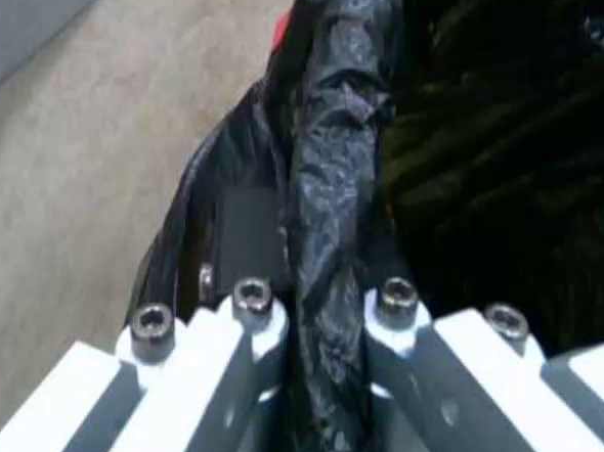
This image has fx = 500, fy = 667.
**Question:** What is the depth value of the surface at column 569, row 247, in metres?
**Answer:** 0.242 m

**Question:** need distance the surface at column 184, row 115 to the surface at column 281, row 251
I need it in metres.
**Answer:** 0.505 m

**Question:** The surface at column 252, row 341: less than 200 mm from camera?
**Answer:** yes

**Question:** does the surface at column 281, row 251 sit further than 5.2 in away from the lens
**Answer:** no

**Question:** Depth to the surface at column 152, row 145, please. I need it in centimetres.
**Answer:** 55.0 cm

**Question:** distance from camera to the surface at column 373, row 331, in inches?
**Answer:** 3.7 in

